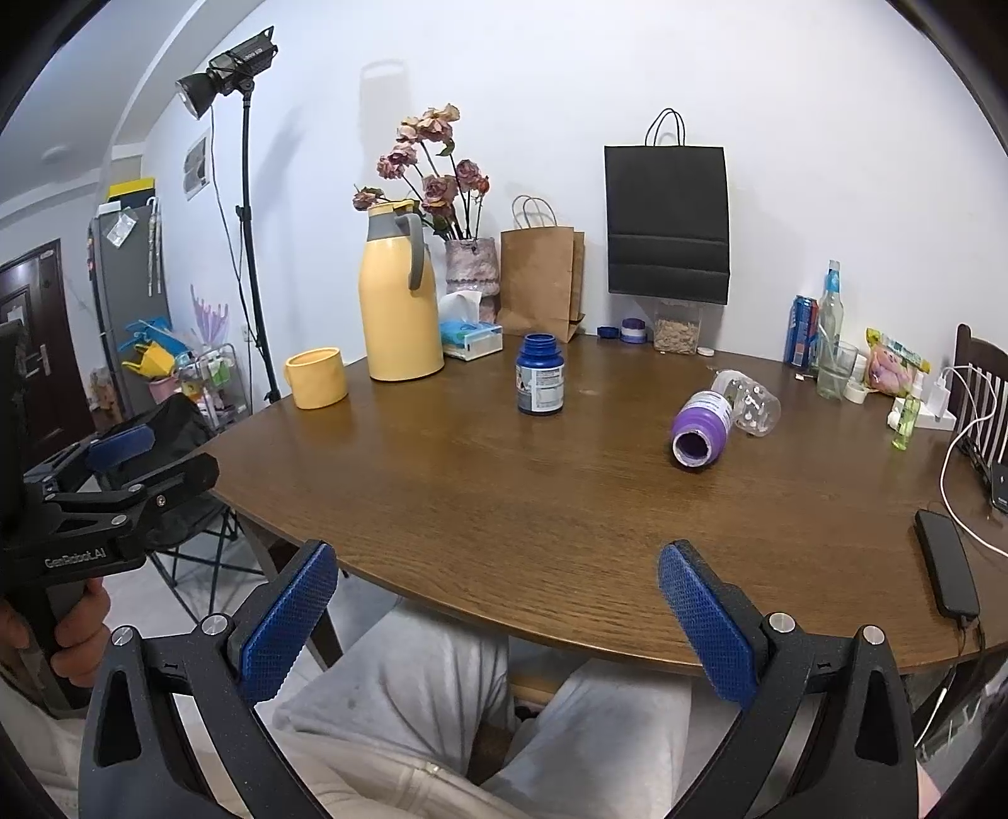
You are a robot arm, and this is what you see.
Q1. To reach the yellow mug from the image centre, should the gripper move towards or away from the image's right edge?
A1. away from

Q2. Would the yellow mug be left of centre in a horizontally flipped copy of this image?
A2. no

Q3. If the box drawn around the blue jar is expanded until it covers the cup too, which vertical edge of the box stays where it was, the right or left one?
A3. left

Q4. Would choosing the blue jar be an error if the request was for whichever of the blue jar and the cup is further left in the image?
A4. no

